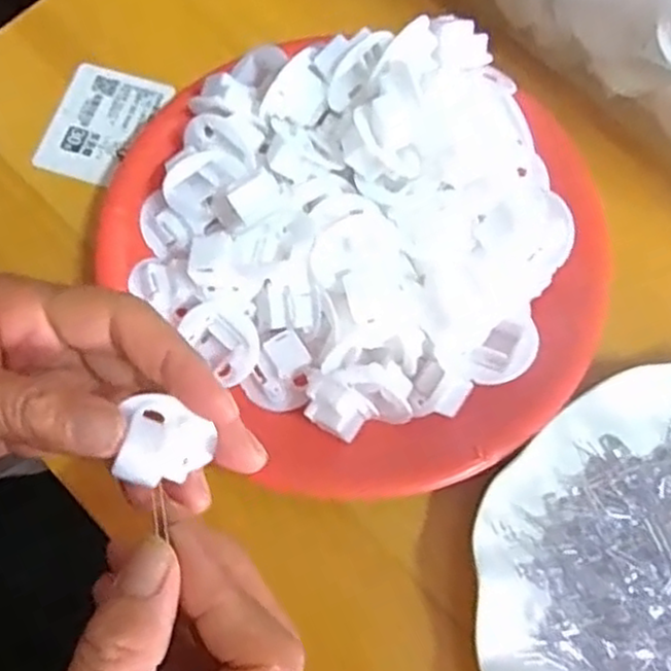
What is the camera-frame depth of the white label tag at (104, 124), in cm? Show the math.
Opposite edges: (128, 73), (76, 180)
True size across the view ≈ 5.5 cm
Apparent size = sqrt((128 - 76)^2 + (180 - 73)^2) = 119 px
Focal length ≈ 720 px
Depth = focal length * true size / apparent size = 720 * 5.5 / 119 = 33.3 cm
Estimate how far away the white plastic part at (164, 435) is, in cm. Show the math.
Opposite edges: (120, 442), (217, 442)
True size across the view ≈ 3.0 cm
Apparent size = 217 - 120 = 97 px
Depth = focal length * true size / apparent size = 720 * 3.0 / 97 = 22.3 cm
